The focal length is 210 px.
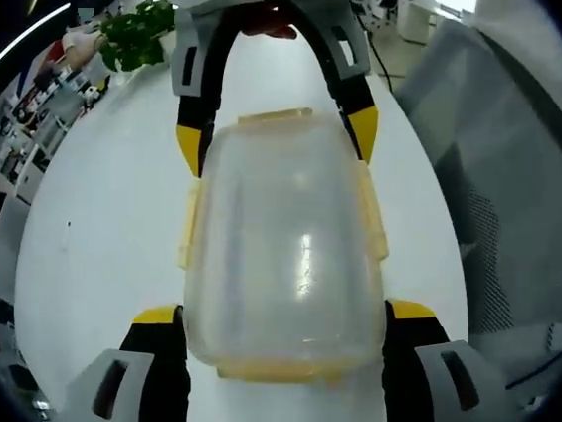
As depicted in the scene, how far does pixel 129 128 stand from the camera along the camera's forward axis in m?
0.341

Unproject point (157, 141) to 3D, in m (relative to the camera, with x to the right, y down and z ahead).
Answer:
(-0.203, -0.113, 0.291)

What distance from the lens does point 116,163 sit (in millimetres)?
292

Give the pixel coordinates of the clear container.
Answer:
(282, 252)

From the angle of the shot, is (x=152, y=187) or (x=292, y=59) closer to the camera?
(x=152, y=187)

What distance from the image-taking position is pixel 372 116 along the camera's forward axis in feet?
0.379

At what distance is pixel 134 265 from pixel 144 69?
32.26 inches

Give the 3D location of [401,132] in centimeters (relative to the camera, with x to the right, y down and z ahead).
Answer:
(15.7, -10.1, 23.0)

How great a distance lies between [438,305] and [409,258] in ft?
0.186

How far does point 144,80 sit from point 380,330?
0.805 meters

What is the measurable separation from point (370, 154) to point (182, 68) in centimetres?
13.8

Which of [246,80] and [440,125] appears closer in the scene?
[440,125]

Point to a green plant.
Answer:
(138, 33)

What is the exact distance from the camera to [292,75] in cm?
32.1

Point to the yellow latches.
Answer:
(372, 217)

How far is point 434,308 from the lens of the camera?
5.49 inches

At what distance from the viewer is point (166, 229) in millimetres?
214

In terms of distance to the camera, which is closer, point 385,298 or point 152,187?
point 385,298

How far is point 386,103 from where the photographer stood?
26.0cm

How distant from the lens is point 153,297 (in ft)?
0.589

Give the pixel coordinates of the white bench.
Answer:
[98,227]
